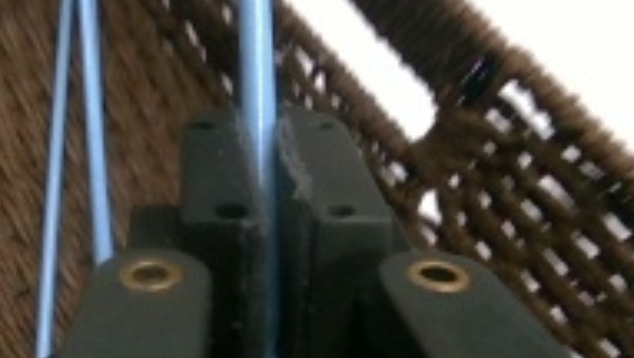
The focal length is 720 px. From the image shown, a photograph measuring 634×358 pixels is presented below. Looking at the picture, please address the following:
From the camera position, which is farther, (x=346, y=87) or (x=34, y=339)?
(x=346, y=87)

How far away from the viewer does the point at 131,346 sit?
0.07 metres

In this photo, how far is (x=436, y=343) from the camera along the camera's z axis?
0.234ft

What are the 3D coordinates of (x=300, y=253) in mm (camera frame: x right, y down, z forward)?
(-2, 9, 89)

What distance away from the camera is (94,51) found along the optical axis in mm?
287

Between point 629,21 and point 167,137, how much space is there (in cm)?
28.5

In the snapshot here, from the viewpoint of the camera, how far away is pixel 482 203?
8.88 inches

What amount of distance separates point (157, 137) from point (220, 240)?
7.91 inches

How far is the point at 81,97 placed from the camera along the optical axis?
27.7cm

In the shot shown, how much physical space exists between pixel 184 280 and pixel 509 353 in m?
0.03

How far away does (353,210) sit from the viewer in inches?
3.52

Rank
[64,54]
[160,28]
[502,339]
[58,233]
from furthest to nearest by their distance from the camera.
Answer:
[160,28] → [64,54] → [58,233] → [502,339]

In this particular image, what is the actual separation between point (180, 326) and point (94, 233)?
18.9 cm

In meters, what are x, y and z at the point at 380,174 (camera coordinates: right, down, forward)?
(0.020, -0.001, 0.247)

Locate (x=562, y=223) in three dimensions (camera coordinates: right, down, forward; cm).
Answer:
(6.6, 1.3, 21.0)

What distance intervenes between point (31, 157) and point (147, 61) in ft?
0.23

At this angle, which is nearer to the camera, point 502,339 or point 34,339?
point 502,339

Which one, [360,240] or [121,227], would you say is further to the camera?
[121,227]

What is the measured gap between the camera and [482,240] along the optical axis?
0.754 ft

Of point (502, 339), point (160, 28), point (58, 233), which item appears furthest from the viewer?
point (160, 28)

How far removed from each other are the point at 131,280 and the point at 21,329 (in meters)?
0.17

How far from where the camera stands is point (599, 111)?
0.39 m

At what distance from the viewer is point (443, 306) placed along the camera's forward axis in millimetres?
77
